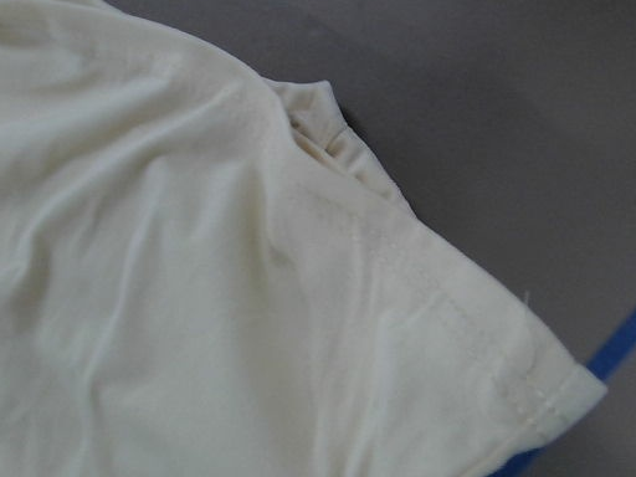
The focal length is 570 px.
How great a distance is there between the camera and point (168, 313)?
240 millimetres

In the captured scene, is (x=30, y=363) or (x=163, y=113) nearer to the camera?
(x=163, y=113)

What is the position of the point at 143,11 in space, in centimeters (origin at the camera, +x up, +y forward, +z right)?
(9.3, 23.6, -7.1)

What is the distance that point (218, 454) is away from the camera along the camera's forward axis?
0.752ft

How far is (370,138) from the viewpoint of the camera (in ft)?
0.74

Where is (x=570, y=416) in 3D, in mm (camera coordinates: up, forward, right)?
(-60, 192, 85)

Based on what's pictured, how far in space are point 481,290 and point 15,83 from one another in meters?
0.21

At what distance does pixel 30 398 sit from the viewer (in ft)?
0.85

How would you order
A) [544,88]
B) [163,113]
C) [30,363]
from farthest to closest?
[30,363]
[163,113]
[544,88]

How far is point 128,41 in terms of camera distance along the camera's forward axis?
23.6 centimetres

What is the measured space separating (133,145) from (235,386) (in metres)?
0.11

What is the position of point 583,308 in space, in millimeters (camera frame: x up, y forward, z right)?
(-27, 220, 103)

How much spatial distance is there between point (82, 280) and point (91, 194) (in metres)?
0.04

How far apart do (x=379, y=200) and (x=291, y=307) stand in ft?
0.18

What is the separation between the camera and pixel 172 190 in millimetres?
237

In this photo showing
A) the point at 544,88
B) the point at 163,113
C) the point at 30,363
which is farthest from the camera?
the point at 30,363

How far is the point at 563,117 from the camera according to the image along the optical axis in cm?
21.3

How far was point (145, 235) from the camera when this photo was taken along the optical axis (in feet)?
0.79

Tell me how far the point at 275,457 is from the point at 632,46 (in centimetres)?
20.3

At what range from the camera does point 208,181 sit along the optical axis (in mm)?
235

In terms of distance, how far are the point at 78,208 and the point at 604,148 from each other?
21.2 cm

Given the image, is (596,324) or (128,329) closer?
(596,324)

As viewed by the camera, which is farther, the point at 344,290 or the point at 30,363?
the point at 30,363
